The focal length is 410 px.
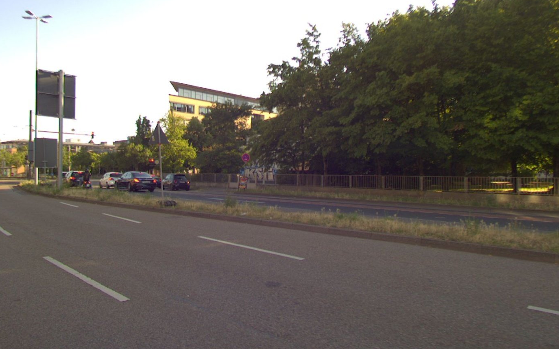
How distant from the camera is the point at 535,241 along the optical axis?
7.55m

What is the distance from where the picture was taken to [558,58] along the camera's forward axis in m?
20.0

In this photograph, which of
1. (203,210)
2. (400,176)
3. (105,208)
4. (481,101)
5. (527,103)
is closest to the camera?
(203,210)

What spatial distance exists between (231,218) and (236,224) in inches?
20.7

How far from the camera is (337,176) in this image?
36.0 m

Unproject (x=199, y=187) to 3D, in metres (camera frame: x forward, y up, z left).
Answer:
(41.84, -1.29, 8.37)

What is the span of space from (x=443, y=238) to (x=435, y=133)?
15.2 metres

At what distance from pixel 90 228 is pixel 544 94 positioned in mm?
19136

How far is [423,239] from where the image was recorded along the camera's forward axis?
8048 mm

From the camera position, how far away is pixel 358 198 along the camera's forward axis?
2377cm

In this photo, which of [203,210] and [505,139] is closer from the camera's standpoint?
[203,210]

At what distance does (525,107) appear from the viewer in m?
19.8

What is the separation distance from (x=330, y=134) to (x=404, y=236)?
16803mm

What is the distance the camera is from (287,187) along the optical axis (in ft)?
106

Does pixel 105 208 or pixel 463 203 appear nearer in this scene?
pixel 105 208

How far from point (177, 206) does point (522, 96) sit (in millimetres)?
16619

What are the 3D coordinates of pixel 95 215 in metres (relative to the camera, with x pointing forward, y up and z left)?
(12.74, -1.32, 6.04)

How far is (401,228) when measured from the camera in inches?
346

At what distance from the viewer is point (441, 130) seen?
2315 cm

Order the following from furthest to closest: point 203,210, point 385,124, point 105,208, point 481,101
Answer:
point 385,124, point 481,101, point 105,208, point 203,210

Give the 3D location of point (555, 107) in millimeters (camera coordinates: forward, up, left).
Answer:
(18681, 2765, -11548)

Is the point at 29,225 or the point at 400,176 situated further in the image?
the point at 400,176

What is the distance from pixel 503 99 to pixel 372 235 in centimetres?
1556
